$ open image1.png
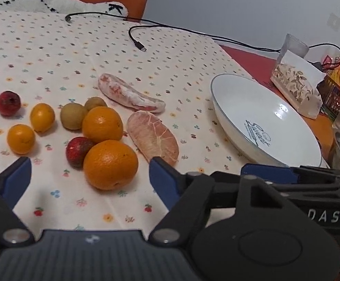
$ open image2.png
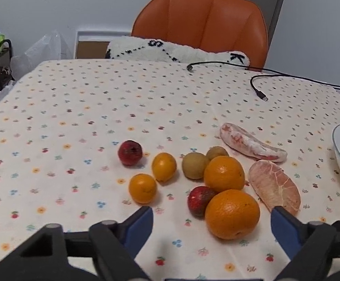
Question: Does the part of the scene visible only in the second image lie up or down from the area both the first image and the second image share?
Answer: up

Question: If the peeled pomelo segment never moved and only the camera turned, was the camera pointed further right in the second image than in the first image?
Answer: no

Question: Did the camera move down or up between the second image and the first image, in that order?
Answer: down

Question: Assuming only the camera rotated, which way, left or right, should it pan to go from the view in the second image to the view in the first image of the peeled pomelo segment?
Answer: right

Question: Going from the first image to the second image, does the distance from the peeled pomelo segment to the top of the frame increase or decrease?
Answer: increase

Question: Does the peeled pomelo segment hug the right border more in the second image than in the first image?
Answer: yes

